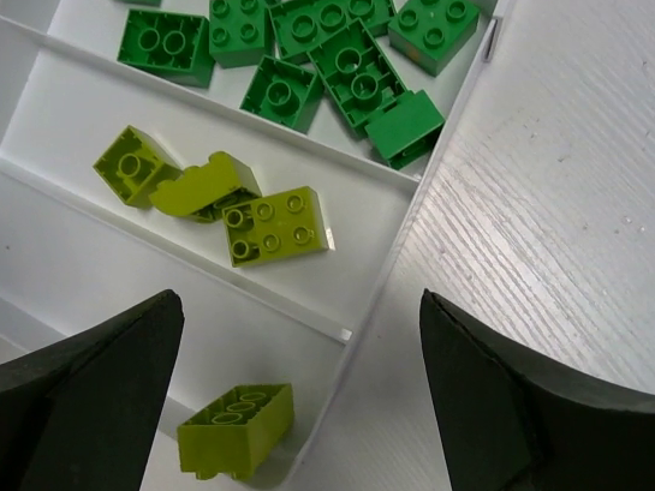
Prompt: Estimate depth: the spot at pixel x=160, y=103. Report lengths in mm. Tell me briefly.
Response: The spot at pixel x=160, y=103 is at a depth of 276 millimeters.

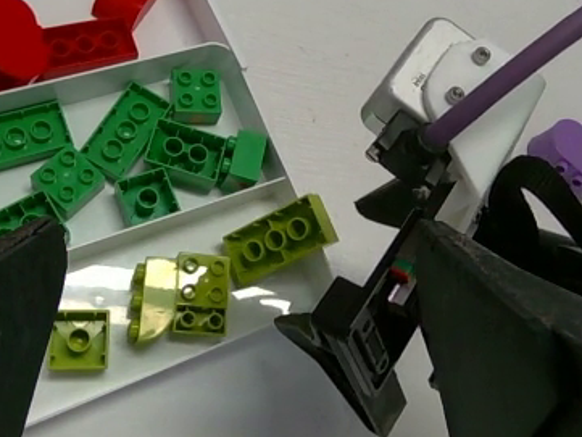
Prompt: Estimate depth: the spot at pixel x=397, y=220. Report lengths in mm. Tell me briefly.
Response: The spot at pixel x=397, y=220 is at a depth of 353 millimeters.

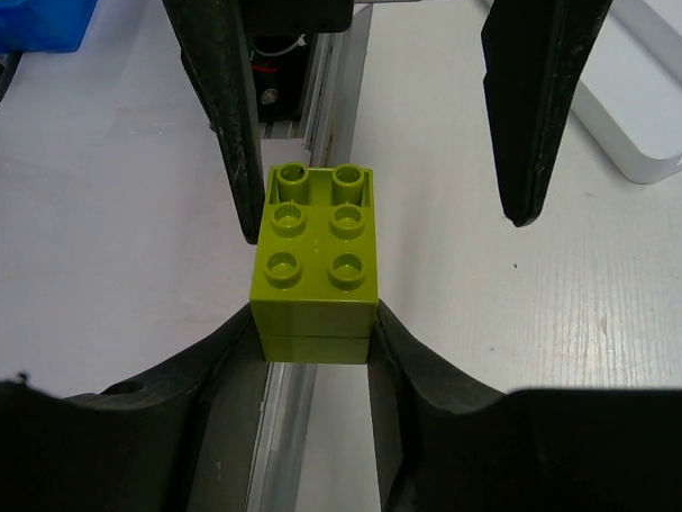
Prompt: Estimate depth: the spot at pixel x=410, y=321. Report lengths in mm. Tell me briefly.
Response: The spot at pixel x=410, y=321 is at a depth of 351 millimeters.

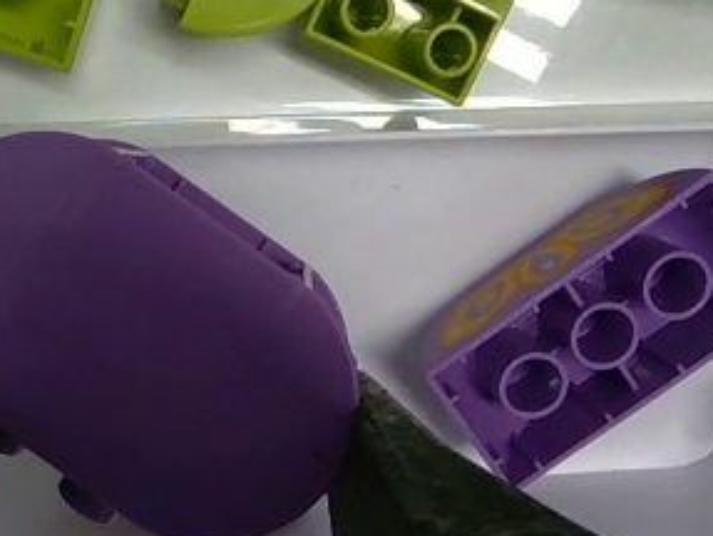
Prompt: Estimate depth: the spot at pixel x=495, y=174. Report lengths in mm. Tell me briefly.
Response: The spot at pixel x=495, y=174 is at a depth of 203 millimeters.

